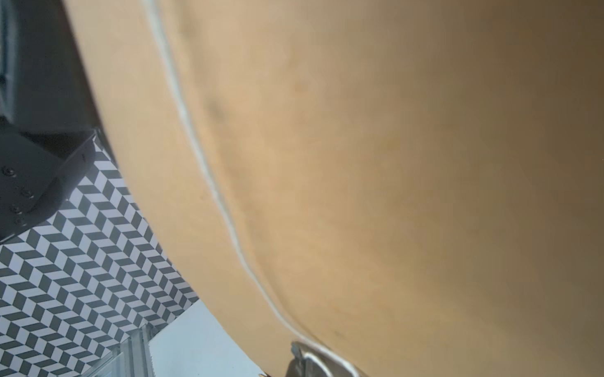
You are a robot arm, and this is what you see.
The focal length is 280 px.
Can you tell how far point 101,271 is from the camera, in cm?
approx. 54.8 cm
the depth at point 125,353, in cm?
approx. 57.8 cm
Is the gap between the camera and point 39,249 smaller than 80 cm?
yes
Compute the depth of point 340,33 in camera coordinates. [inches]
approx. 1.5 in
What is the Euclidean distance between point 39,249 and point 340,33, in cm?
approx. 67.6 cm
